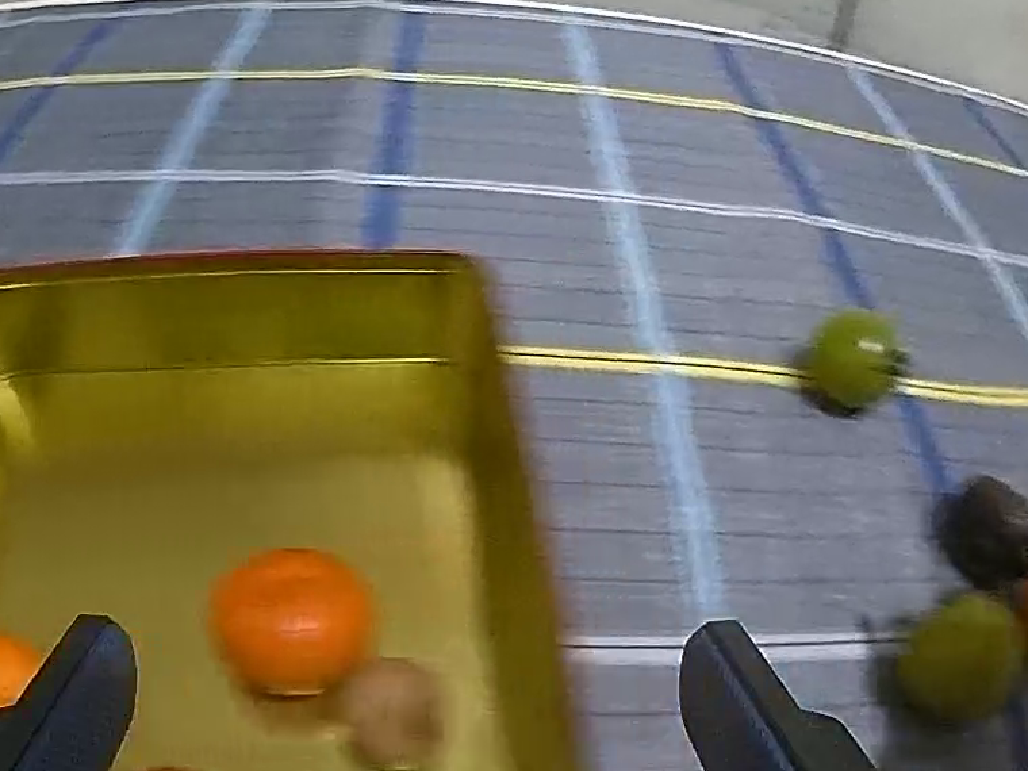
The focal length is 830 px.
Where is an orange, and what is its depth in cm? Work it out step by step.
Position in the image: (291, 612)
Edges: (211, 622), (371, 622)
Size in pixels = 371 − 211 = 160 px
True size ≈ 3.8 cm
Distance = focal length × true size ÷ size in pixels = 830 × 3.8 ÷ 160 = 19.7 cm
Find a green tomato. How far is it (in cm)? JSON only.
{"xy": [855, 361], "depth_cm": 25.6}
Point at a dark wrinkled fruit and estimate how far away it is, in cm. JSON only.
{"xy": [990, 526], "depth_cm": 21.0}
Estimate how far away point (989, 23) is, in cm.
70.5
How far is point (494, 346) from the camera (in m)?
0.227
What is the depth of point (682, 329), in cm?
30.2
